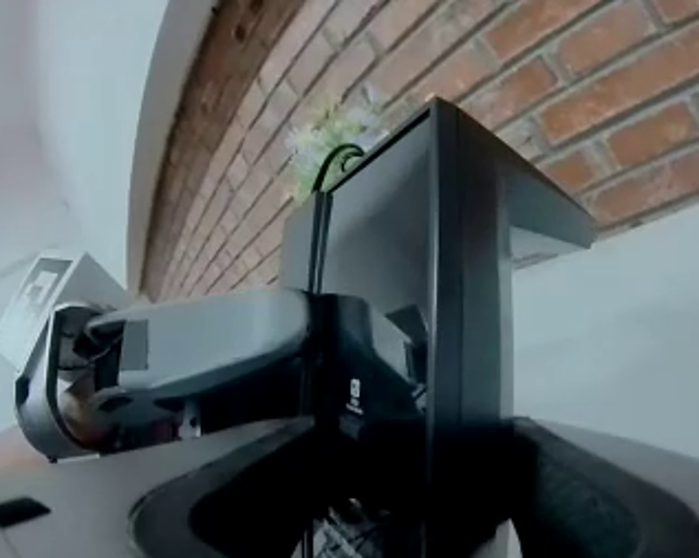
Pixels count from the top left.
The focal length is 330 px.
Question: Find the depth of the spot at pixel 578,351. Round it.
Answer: It's 25 cm away.

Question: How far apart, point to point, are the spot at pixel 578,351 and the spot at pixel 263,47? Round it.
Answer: Around 69 cm, point to point.

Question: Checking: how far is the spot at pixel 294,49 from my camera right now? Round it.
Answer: Looks like 51 cm.

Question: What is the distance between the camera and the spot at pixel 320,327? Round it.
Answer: Around 12 cm.

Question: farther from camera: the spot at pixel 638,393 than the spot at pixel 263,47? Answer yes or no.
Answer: No.

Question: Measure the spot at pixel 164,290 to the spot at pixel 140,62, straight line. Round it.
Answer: Around 157 cm, point to point.

